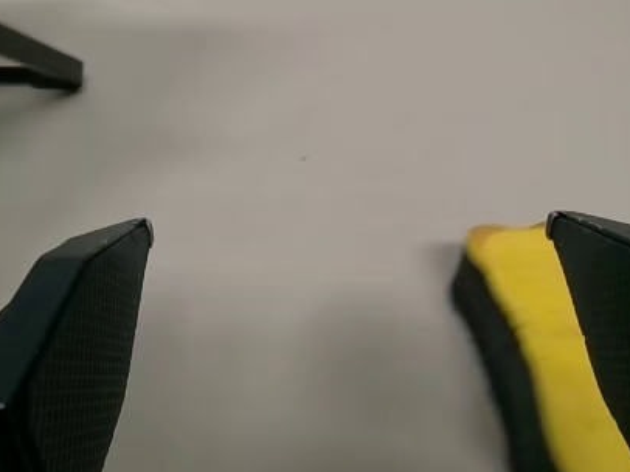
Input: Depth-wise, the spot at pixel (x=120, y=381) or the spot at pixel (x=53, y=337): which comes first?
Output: the spot at pixel (x=53, y=337)
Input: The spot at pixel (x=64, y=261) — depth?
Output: 7.6 cm
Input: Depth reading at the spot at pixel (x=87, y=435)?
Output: 7.3 cm
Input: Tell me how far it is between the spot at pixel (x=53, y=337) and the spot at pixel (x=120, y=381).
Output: 2.4 cm
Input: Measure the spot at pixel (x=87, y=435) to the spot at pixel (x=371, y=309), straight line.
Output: 10.7 cm
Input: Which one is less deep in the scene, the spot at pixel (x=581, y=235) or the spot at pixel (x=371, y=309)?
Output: the spot at pixel (x=581, y=235)
